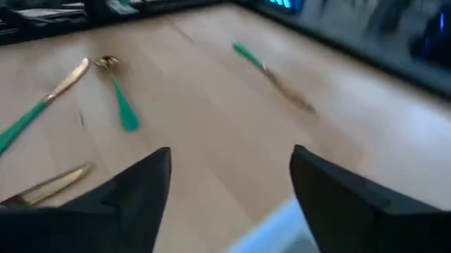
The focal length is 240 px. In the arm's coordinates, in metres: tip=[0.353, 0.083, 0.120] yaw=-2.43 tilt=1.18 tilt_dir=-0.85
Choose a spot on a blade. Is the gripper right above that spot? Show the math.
Blade: pixel (79, 72)
Spot straight below the gripper: below the image
Offset right in the image ≈ -0.232 m
Offset up in the image ≈ 0.276 m
Image right, in the arm's axes = (cos(yaw), sin(yaw)) = (cos(-2.43), sin(-2.43)) = (-0.757, -0.653)
Image up, in the arm's axes = (-sin(yaw), cos(yaw)) = (0.653, -0.757)
Move = offset right * image right + offset up * image up = -0.232 * (-0.757, -0.653) + 0.276 * (0.653, -0.757) = (0.356, -0.057) m
Goal = tip + move = (0.353, 0.083) + (0.356, -0.057) = (0.709, 0.026) m
Distance to move = sqrt(0.356^2 + (-0.057)^2) = 0.361 m
Lined up (within 0.02 m)? 0.361 >= 0.02, so no
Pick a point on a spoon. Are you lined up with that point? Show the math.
Spoon: pixel (109, 61)
Spot straight below the gripper: below the image
Offset right in the image ≈ -0.194 m
Offset up in the image ≈ 0.314 m
Image right, in the arm's axes = (cos(yaw), sin(yaw)) = (cos(-2.43), sin(-2.43)) = (-0.757, -0.653)
Image up, in the arm's axes = (-sin(yaw), cos(yaw)) = (0.653, -0.757)
Move = offset right * image right + offset up * image up = -0.194 * (-0.757, -0.653) + 0.314 * (0.653, -0.757) = (0.352, -0.111) m
Goal = tip + move = (0.353, 0.083) + (0.352, -0.111) = (0.705, -0.028) m
Distance to move = sqrt(0.352^2 + (-0.111)^2) = 0.369 m
Lined up (within 0.02 m)? 0.369 >= 0.02, so no
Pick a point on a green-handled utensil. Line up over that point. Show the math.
Green-handled utensil: pixel (291, 94)
Spot straight below the gripper: below the image
Offset right in the image ≈ 0.114 m
Offset up in the image ≈ 0.237 m
Image right, in the arm's axes = (cos(yaw), sin(yaw)) = (cos(-2.43), sin(-2.43)) = (-0.757, -0.653)
Image up, in the arm's axes = (-sin(yaw), cos(yaw)) = (0.653, -0.757)
Move = offset right * image right + offset up * image up = 0.114 * (-0.757, -0.653) + 0.237 * (0.653, -0.757) = (0.068, -0.254) m
Goal = tip + move = (0.353, 0.083) + (0.068, -0.254) = (0.421, -0.171) m
Distance to move = sqrt(0.068^2 + (-0.254)^2) = 0.263 m
Lined up before the move (within 0.02 m)? 0.263 >= 0.02, so no
